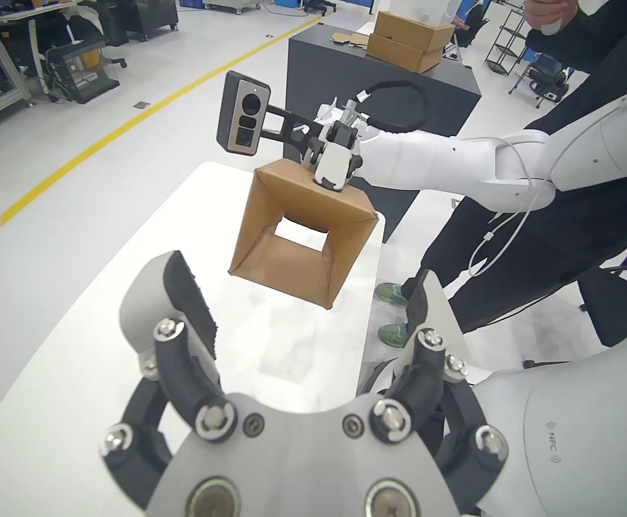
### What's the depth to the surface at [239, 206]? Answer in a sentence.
I'd estimate 0.644 metres.

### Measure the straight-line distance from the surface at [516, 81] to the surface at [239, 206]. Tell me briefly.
Close to 5.823 metres.

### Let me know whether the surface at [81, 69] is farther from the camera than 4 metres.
no

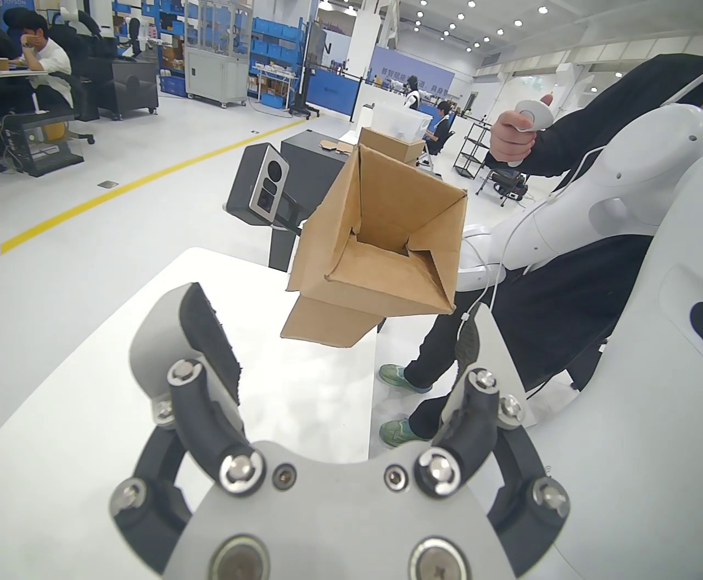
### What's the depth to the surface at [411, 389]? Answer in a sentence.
I'd estimate 1.368 metres.

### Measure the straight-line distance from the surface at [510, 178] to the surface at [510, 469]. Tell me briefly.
Close to 5.265 metres.

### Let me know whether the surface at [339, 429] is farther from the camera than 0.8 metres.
no

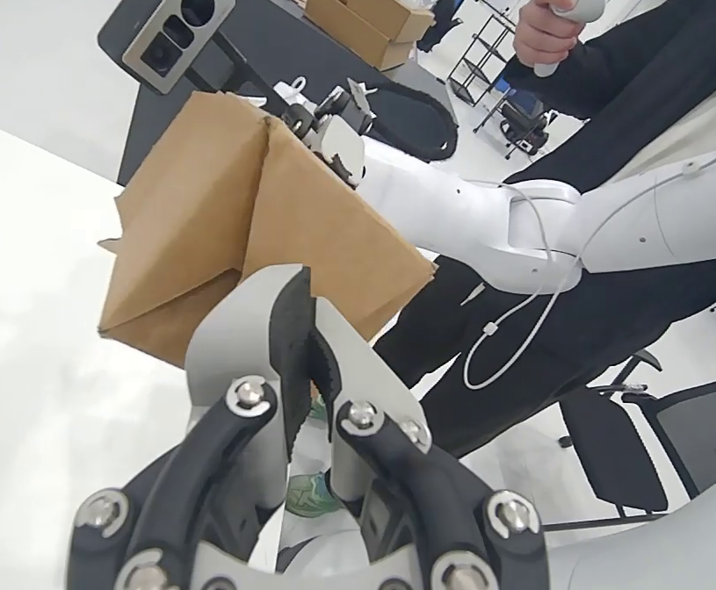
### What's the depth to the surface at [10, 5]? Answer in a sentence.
I'd estimate 1.797 metres.

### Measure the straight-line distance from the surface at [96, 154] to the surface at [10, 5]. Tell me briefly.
Close to 1.123 metres.

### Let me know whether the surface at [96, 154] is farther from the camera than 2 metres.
no

